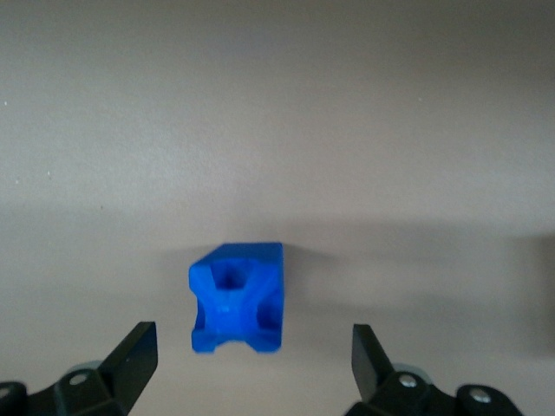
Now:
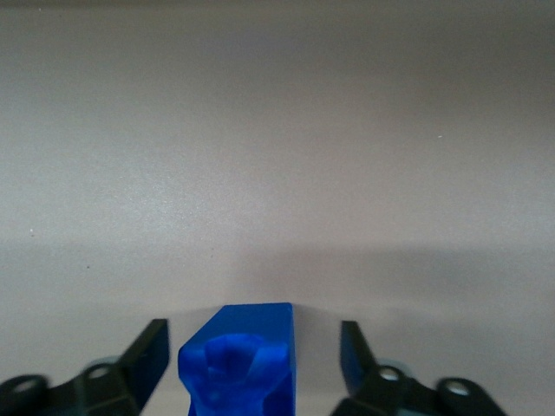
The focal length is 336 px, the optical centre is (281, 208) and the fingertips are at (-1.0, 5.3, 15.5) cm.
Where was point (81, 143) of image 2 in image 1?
[92, 93]
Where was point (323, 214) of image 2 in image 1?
[313, 166]
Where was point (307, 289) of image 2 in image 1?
[297, 232]
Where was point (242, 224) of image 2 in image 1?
[240, 172]
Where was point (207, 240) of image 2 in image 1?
[209, 186]
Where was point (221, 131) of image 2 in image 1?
[222, 86]
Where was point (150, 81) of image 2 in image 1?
[156, 35]
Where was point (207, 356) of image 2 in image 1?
[212, 271]
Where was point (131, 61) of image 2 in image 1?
[137, 16]
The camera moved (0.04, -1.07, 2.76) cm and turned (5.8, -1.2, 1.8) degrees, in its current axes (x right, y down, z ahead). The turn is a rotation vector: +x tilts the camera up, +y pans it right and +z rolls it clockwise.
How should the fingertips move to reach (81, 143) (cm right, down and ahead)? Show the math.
In image 1: (92, 93)
Lens distortion: small
Corrected for the turn = (92, 93) rotated by (-5.8, 1.2, -1.8) degrees = (103, 136)
Disparity in x = 103 − 81 = 22 px
Pixels from centre = 103 − 281 = -178 px
Depth = (focal length × move right − pixels from centre × move ahead) ÷ disparity = (336 × 0.04 − (-178) × 2.76) ÷ 22 = (13.44 − (-491.28)) ÷ 22 = 504.72 ÷ 22 = 22.9 cm
Right of the camera ≈ -13.8 cm
Down from the camera ≈ -4.5 cm
Offset = (right, down, depth) − fingertips = (-13.8, -4.5, 22.9) − (-1.0, 5.3, 15.5) = (-12.8, -9.8, 7.4) cm
Would closing now pinch that exact spot? no
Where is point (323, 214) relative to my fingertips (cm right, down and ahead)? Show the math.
In image 1: (313, 166)
Lens distortion: small
Corrected for the turn = (313, 166) rotated by (-5.8, 1.2, -1.8) degrees = (319, 199)
Disparity in y = 199 − 214 = -15 px
Pixels from centre = 199 − 208 = -9 px
Depth = (focal length × move down − pixels from centre × move ahead) ÷ disparity = (336 × (-1.07) − (-9) × 2.76) ÷ (-15) = (-359.52 − (-24.84)) ÷ (-15) = -334.68 ÷ (-15) = 22.3 cm
Right of the camera = (x − centre x) × depth ÷ focal length = (323 − 281) × 22.3 ÷ 336 = 2.8 cm
Down from the camera = (y − centre y) × depth ÷ focal length = (214 − 208) × 22.3 ÷ 336 = 0.4 cm
Offset = (right, down, depth) − fingertips = (2.8, 0.4, 22.3) − (-1.0, 5.3, 15.5) = (3.8, -4.9, 6.8) cm
Would closing now pinch that exact spot? no
